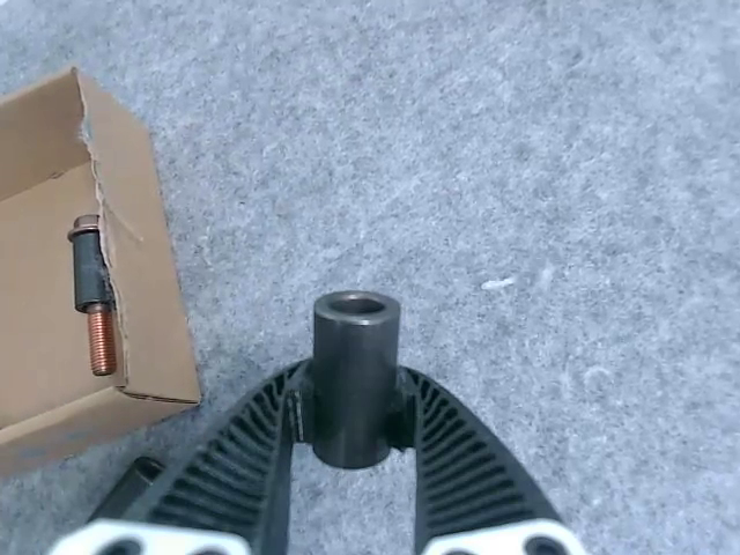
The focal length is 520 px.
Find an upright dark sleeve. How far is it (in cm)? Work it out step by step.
Location: (355, 348)
Edge pixels: (351, 469), (358, 291)
Span in the image = sqrt((358 - 351)**2 + (469 - 291)**2) = 178 px
Physical span ~ 4.1 cm
Distance from the camera = focal length * physical span / span in the image = 520 * 4.1 / 178 = 12.0 cm
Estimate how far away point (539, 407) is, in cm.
19.4
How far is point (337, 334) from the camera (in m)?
0.115
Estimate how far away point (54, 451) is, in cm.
21.4
